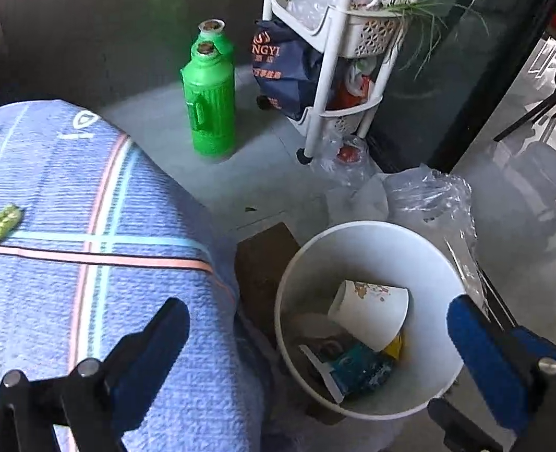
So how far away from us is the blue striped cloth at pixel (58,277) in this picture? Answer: 17.2 centimeters
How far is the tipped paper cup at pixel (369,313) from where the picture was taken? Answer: 35.3 centimeters
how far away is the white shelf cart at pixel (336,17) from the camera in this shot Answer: 53.3 centimeters
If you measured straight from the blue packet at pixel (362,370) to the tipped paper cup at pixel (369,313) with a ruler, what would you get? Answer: 9.6 centimeters
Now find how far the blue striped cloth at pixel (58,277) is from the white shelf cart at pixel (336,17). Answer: 62.8 centimeters
